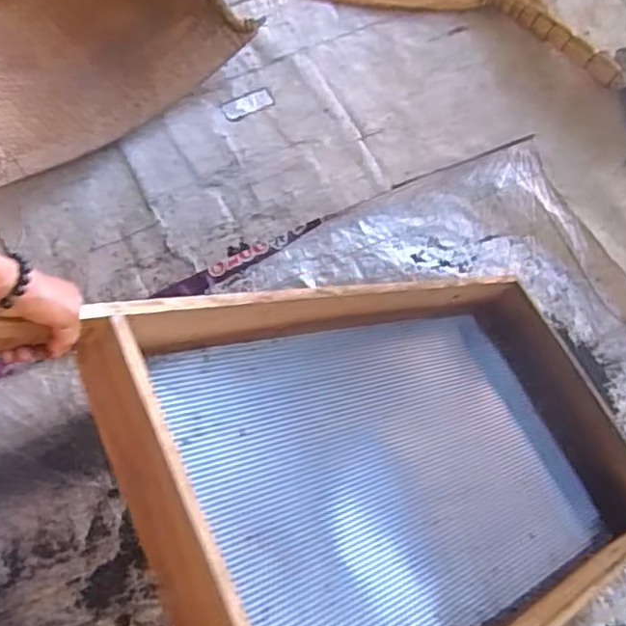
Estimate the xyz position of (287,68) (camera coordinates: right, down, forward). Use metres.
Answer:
(-0.065, -0.558, 1.498)

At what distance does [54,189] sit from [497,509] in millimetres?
1081

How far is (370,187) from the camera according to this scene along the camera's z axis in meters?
1.380

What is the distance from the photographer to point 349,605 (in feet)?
2.312

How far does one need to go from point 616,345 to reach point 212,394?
2.855ft

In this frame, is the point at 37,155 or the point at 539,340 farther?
the point at 37,155

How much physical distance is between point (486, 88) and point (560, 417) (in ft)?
2.565

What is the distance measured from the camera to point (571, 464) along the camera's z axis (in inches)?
42.75

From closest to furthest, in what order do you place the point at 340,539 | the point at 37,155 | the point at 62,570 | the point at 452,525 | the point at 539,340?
the point at 340,539 → the point at 452,525 → the point at 62,570 → the point at 539,340 → the point at 37,155

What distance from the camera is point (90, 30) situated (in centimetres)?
149.2

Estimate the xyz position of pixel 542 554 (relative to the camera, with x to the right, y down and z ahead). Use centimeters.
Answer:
(34.2, 36.7, 91.6)

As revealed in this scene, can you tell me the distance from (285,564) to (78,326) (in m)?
0.359

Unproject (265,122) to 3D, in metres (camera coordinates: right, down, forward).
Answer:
(-0.113, -0.422, 1.451)

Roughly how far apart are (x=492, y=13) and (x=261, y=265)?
2.667ft

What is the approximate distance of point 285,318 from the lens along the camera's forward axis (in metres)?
0.823

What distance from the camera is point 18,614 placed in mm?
985

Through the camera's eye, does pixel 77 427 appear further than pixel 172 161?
No

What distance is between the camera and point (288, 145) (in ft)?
4.677

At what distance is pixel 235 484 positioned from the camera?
71.7cm

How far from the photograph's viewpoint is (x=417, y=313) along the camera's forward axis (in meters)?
1.071

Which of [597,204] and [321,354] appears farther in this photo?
[597,204]

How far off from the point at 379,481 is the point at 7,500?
2.264 feet

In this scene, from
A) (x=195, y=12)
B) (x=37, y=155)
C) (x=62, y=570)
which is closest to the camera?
(x=62, y=570)
